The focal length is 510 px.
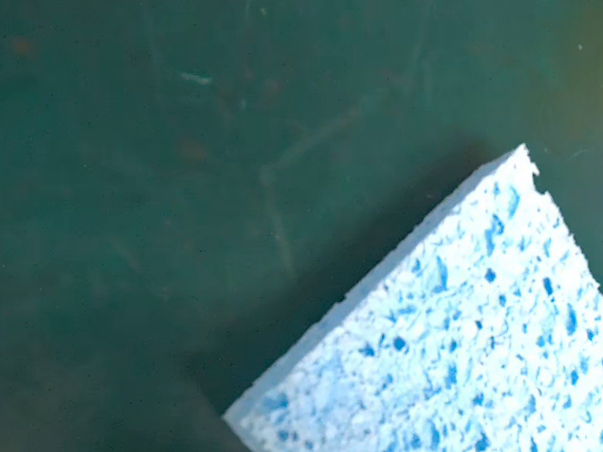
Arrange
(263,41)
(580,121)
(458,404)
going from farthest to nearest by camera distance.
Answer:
(580,121), (263,41), (458,404)

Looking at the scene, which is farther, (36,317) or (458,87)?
(458,87)

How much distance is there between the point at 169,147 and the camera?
97mm

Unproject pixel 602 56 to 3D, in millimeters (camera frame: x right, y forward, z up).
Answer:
(83, 134, 45)

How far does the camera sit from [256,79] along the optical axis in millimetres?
103

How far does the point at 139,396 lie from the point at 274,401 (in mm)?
24

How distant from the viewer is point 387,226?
0.106 m

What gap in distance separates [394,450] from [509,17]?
0.101 meters

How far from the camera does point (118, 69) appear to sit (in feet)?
0.318

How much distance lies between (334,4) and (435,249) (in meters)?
0.052

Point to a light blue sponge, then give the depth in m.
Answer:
(483, 413), 0.083 m

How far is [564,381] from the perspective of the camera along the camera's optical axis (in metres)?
0.089

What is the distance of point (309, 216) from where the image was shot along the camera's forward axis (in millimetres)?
101

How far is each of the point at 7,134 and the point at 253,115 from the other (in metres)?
0.035

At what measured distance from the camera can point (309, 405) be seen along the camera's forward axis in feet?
0.253

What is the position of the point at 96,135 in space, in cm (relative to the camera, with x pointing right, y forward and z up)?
(-2.9, 9.4, 1.2)

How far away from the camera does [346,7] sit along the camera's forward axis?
0.366ft

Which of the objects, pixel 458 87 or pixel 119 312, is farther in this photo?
pixel 458 87
